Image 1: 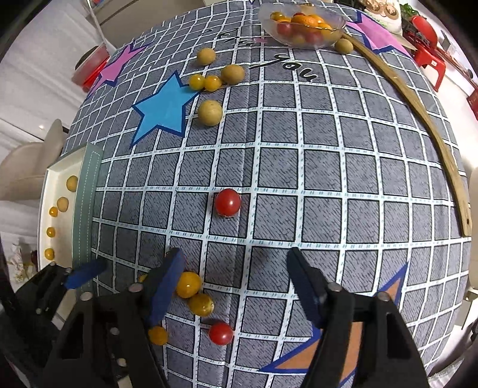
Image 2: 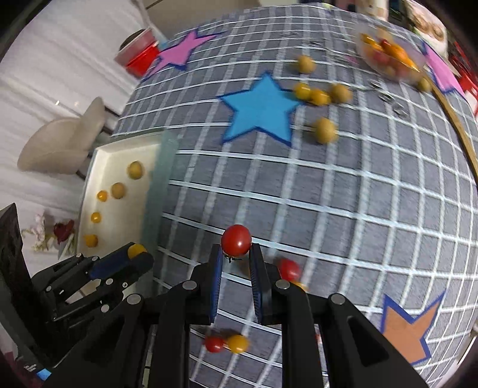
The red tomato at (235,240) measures 2.1 cm across.
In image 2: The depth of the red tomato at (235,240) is 11.5 cm.
